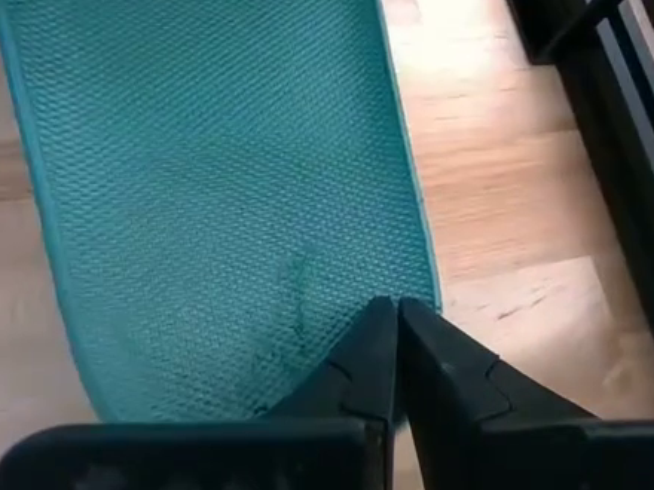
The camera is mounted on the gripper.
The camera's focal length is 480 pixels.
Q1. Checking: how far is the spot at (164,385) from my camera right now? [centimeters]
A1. 11 cm

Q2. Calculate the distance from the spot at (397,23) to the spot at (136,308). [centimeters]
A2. 12 cm

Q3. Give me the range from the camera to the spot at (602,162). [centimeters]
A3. 15 cm

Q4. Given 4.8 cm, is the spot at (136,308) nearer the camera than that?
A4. No

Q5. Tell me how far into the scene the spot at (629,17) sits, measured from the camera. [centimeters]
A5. 15 cm

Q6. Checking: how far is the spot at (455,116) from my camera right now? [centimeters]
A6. 15 cm

